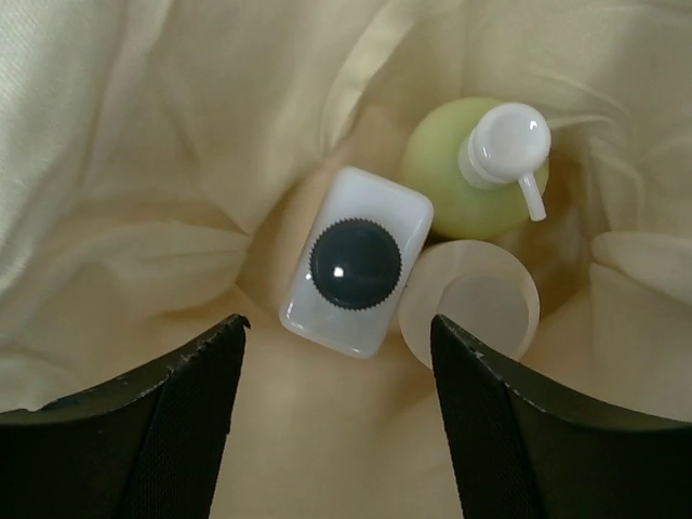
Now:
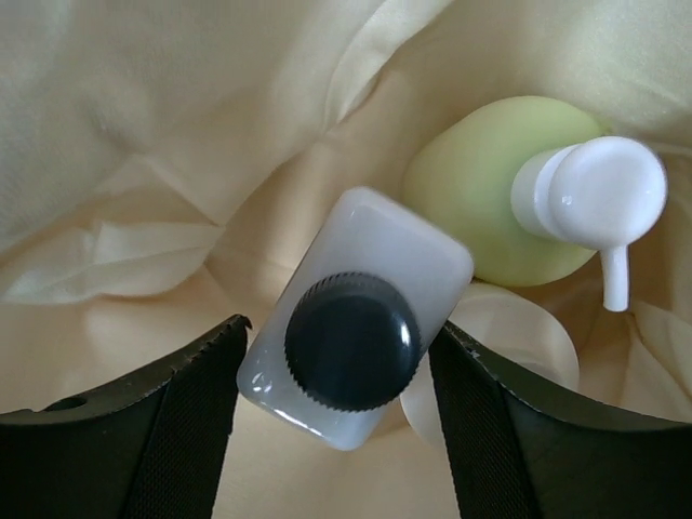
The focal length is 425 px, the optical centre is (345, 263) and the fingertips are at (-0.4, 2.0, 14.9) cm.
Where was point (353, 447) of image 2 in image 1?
[369, 354]
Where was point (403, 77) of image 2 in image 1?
[378, 109]
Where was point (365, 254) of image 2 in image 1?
[356, 207]
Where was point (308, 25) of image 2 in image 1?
[302, 72]
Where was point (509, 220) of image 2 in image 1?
[462, 182]
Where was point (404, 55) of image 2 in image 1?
[375, 91]
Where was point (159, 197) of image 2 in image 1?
[199, 207]
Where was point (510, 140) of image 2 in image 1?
[451, 129]
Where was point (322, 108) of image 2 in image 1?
[318, 137]
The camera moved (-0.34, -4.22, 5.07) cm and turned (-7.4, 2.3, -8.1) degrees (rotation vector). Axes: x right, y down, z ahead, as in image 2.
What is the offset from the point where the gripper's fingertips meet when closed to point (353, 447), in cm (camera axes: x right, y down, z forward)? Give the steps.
Match in image 1: (369, 354)
Lens distortion: small
Without the rotation = (369, 354) rotated by (7.4, -2.3, 8.1) degrees = (343, 299)
Shift in y = 299 − 447 = -148 px
Pixels from centre = 299 − 263 = 36 px
Depth = (focal length × move down − pixels from centre × move ahead) / shift = (425 × (-4.22) − 36 × 5.07) / (-148) = (-1793.5 − 182.52) / (-148) = -1976.02 / (-148) = 13.4 cm
Right of the camera = (x − centre x) × depth / focal length = (353 − 345) × 13.4 / 425 = 0.3 cm
Down from the camera = (y − centre y) × depth / focal length = (447 − 263) × 13.4 / 425 = 5.8 cm
Offset = (right, down, depth) − fingertips = (0.3, 5.8, 13.4) − (-0.4, 2.0, 14.9) = (0.7, 3.8, -1.5) cm
Between the fingers? maybe
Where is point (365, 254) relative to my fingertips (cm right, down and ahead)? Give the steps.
Match in image 1: (356, 207)
Lens distortion: small
Without the rotation = (356, 207) rotated by (7.4, -2.3, 8.1) degrees = (351, 151)
Shift in y = 151 − 254 = -103 px
Pixels from centre = 151 − 263 = -112 px
Depth = (focal length × move down − pixels from centre × move ahead) / shift = (425 × (-4.22) − (-112) × 5.07) / (-103) = (-1793.5 − (-567.84)) / (-103) = -1225.66 / (-103) = 11.9 cm
Right of the camera = (x − centre x) × depth / focal length = (365 − 345) × 11.9 / 425 = 0.6 cm
Down from the camera = (y − centre y) × depth / focal length = (254 − 263) × 11.9 / 425 = -0.3 cm
Offset = (right, down, depth) − fingertips = (0.6, -0.3, 11.9) − (-0.4, 2.0, 14.9) = (1.0, -2.3, -3.0) cm
Between the fingers? no
